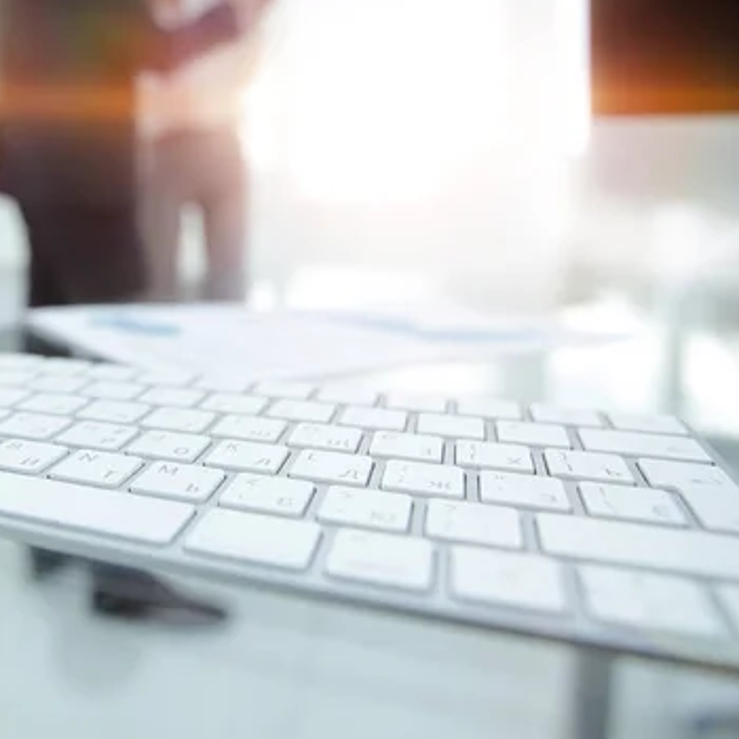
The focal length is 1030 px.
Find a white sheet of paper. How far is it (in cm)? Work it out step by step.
Location: (290, 338)
Edge pixels: (32, 326), (602, 338)
Apparent size = √((602 - 32)² + (338 - 326)²) = 570 px
True size ≈ 24.1 cm
Depth = focal length × true size / apparent size = 1030 × 24.1 / 570 = 43.5 cm
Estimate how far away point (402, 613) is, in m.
0.197
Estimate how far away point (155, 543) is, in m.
0.214
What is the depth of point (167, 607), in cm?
20.1
